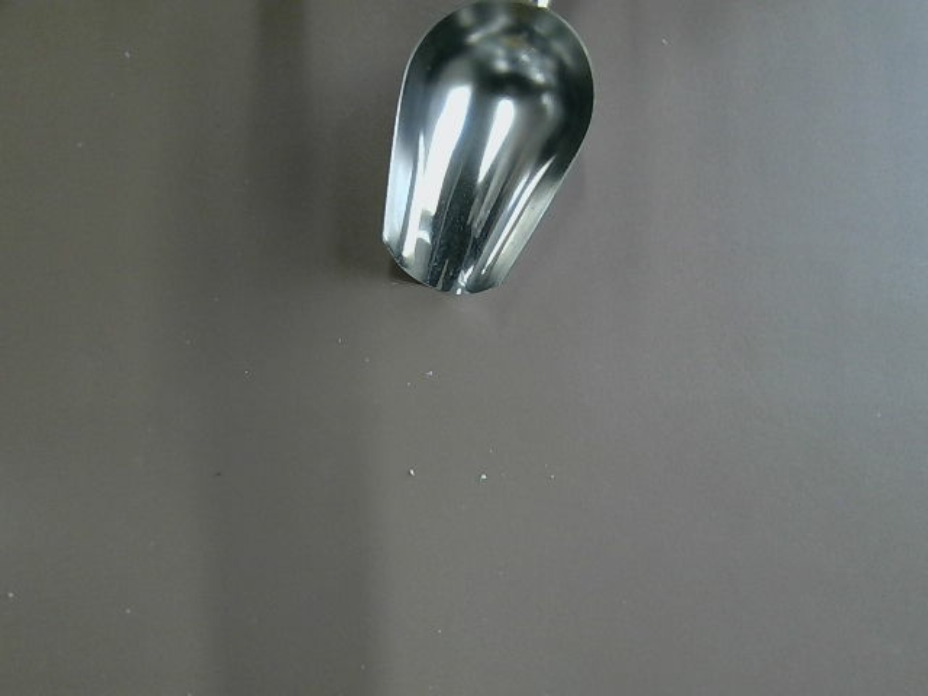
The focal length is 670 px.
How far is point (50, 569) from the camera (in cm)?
36.6
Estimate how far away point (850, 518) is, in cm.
36.9
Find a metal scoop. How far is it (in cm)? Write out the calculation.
Position in the image: (495, 112)
Edge pixels: (394, 129), (571, 160)
Size in the image = √((571 - 394)² + (160 - 129)²) = 180 px
Actual size ≈ 9.1 cm
Depth = focal length · actual size / size in the image = 670 · 9.1 / 180 = 33.9 cm
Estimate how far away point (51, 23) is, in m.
0.375
